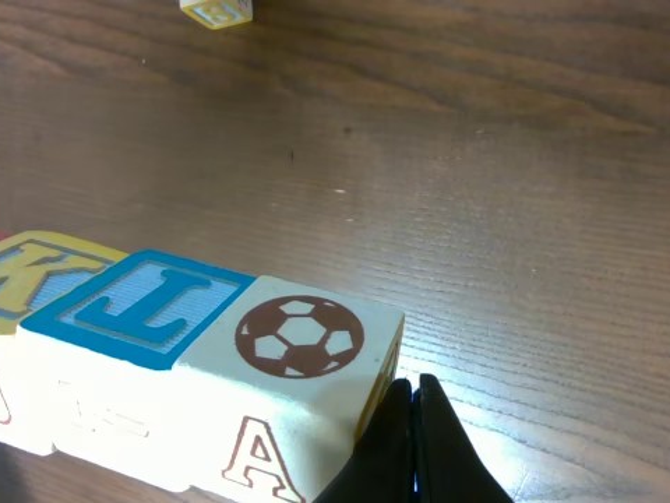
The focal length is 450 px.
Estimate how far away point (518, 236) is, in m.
0.239
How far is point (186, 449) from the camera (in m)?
0.082
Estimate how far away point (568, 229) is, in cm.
23.2
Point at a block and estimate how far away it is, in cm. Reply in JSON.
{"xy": [106, 340], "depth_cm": 8.0}
